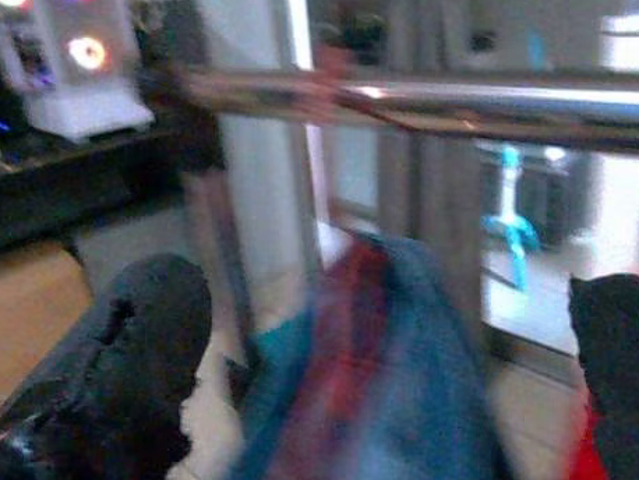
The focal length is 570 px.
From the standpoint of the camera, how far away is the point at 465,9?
3.184 feet

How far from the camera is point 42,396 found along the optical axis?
0.064 meters

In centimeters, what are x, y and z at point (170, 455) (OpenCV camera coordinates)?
(-2.0, 2.9, 7.7)

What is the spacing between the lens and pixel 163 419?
78 millimetres

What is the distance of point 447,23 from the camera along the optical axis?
3.141 feet

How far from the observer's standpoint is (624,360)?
85mm

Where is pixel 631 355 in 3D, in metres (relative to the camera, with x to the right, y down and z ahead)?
(0.048, 0.018, 0.084)

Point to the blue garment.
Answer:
(388, 434)

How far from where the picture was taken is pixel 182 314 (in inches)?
3.51

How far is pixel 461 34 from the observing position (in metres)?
0.981

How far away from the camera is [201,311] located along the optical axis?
9.7 cm

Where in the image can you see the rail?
[528,99]
